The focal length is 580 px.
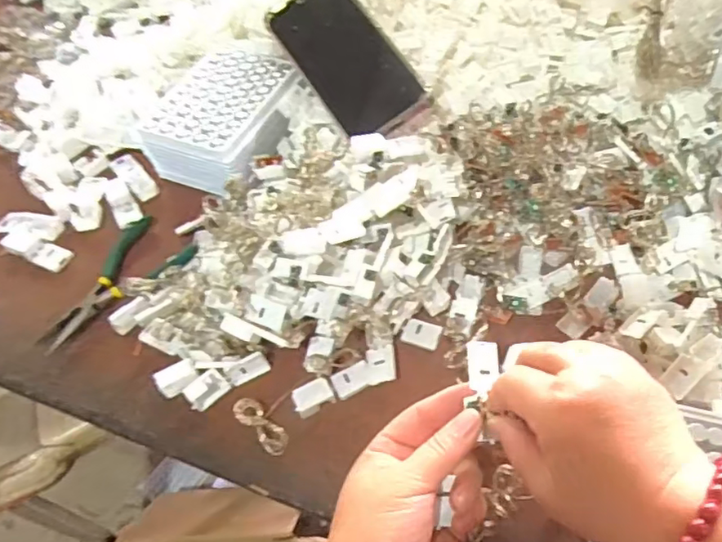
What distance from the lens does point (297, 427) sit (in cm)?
40.3

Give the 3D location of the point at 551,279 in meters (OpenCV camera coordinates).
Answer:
(0.148, 0.007, 0.423)

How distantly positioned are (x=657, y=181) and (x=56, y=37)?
0.666 m

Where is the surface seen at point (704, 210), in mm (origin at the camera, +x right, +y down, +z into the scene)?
(277, -49, 425)

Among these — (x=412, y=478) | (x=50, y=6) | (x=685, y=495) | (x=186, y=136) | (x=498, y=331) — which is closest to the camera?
(x=685, y=495)

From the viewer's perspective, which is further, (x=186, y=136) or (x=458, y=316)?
(x=186, y=136)

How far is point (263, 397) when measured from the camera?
1.382 feet

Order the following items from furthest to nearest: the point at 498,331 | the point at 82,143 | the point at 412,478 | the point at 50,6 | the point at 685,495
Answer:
1. the point at 50,6
2. the point at 82,143
3. the point at 498,331
4. the point at 412,478
5. the point at 685,495

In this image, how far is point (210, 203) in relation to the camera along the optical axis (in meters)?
0.511

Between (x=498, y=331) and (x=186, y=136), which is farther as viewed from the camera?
(x=186, y=136)

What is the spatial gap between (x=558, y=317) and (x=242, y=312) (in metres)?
0.230

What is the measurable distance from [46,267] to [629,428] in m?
0.467

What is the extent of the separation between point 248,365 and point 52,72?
438 mm

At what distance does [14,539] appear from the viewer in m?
1.187

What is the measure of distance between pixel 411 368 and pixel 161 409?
17.6 centimetres

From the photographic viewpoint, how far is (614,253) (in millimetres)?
419

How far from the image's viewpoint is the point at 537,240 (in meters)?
0.442

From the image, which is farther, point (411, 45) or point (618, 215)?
point (411, 45)

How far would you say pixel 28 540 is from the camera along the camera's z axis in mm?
1188

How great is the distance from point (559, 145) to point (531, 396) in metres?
0.294

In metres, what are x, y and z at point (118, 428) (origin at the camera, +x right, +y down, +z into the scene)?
(-0.162, 0.110, 0.431)

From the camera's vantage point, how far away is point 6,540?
1187 mm

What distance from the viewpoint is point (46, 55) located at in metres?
0.702
